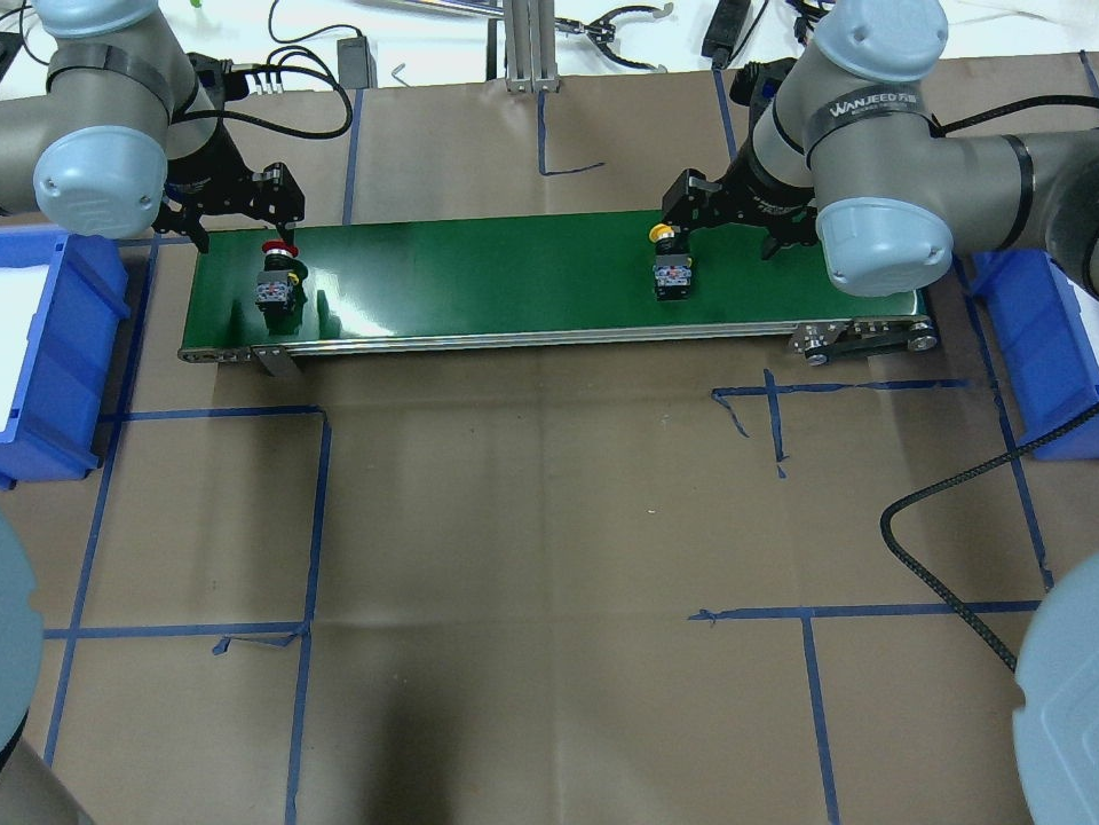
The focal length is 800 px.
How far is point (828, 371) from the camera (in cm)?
87.5
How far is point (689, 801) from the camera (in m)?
0.713
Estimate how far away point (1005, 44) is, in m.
1.162
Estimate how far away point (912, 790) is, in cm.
71.1
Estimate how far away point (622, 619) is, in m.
0.782
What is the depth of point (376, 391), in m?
0.903
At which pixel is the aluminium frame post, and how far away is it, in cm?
(530, 24), 97.2 cm
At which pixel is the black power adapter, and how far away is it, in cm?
(727, 21), 120.6 cm
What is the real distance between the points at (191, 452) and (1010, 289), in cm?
89.9
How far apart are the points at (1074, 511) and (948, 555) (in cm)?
13.6
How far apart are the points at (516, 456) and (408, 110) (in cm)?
52.6
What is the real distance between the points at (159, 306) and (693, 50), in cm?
83.5
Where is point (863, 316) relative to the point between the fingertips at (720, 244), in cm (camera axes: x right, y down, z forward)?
15.3, 7.1, 1.9
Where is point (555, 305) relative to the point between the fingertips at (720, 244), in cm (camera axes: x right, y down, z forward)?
-16.6, 5.5, 4.6
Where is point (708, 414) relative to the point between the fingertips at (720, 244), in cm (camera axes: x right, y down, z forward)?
0.0, 17.2, 5.7
